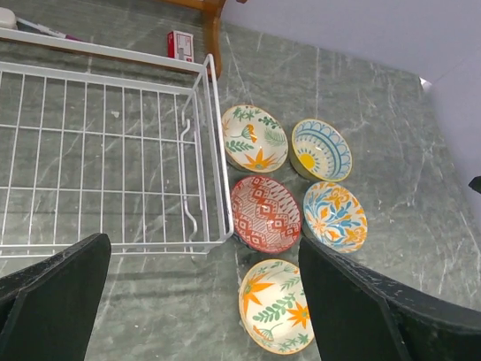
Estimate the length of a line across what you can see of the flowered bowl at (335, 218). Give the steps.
Physical size ≈ 11.7 cm
Edges: (305, 196), (366, 237)
Size in pixels = √((366 - 305)² + (237 - 196)²) = 73 px
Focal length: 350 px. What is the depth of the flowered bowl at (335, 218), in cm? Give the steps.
Depth = focal length · physical size / size in pixels = 350 · 11.7 / 73 = 56.1 cm
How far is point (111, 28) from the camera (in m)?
0.600
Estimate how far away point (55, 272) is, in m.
0.099
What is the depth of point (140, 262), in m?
0.464
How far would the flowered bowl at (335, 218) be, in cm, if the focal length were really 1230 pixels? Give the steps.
Depth = focal length · physical size / size in pixels = 1230 · 11.7 / 73 = 197.1 cm
